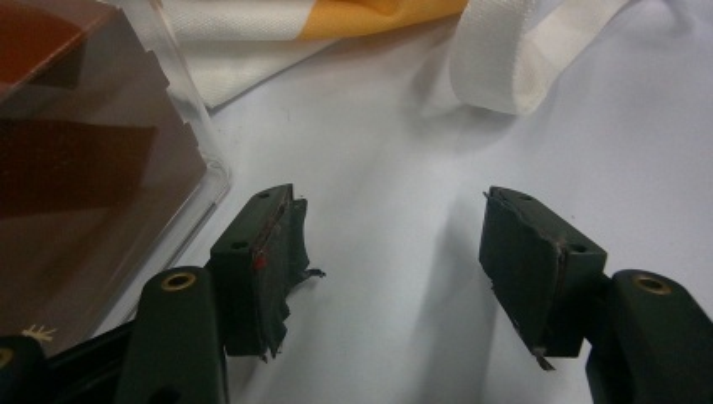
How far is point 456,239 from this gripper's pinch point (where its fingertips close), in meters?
0.02

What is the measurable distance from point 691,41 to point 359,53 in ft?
0.53

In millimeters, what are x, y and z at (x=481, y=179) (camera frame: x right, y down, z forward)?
(44, -8, 127)

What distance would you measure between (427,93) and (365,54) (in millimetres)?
33

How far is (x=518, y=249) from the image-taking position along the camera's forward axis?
0.250 ft

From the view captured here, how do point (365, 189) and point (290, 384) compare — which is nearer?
point (290, 384)

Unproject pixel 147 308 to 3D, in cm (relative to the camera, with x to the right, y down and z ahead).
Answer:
(-3.2, 1.6, 5.5)

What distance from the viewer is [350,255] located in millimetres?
111

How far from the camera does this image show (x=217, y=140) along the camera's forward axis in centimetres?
13.1

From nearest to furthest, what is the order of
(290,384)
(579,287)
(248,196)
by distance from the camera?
1. (579,287)
2. (290,384)
3. (248,196)

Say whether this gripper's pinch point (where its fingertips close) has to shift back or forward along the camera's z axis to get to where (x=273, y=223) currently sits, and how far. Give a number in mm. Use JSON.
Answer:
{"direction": "back", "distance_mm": 38}

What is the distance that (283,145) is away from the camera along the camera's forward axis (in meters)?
0.13

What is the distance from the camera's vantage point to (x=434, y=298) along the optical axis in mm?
105

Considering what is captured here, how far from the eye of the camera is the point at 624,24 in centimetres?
17.7

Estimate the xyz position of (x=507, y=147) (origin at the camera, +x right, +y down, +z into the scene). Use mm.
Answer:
(56, -20, 135)

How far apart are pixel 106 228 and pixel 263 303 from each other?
4.6 cm

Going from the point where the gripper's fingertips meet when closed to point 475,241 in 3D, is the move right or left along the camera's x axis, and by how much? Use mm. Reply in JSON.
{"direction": "right", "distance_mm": 28}

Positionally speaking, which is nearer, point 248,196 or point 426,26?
point 248,196

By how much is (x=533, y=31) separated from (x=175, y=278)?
170 mm

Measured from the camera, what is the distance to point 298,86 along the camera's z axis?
146 millimetres

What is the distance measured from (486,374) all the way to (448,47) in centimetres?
13.1

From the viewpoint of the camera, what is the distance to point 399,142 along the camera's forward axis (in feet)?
0.44

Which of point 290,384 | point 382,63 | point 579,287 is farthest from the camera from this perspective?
point 382,63

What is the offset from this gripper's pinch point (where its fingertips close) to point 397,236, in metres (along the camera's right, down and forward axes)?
(0.003, 0.003, 0.001)

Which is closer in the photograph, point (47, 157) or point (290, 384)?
point (47, 157)

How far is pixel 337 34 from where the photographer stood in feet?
0.43
